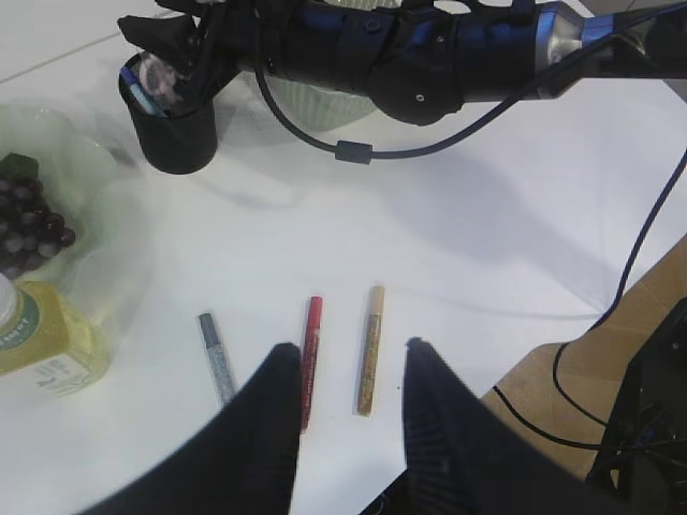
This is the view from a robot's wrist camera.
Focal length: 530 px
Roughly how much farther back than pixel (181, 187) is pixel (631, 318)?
~950 mm.

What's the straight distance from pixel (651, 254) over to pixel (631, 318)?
~1014 mm.

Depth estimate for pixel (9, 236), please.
~461 mm.

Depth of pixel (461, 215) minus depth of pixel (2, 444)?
~164 mm.

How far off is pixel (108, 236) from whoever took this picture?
~525 mm.

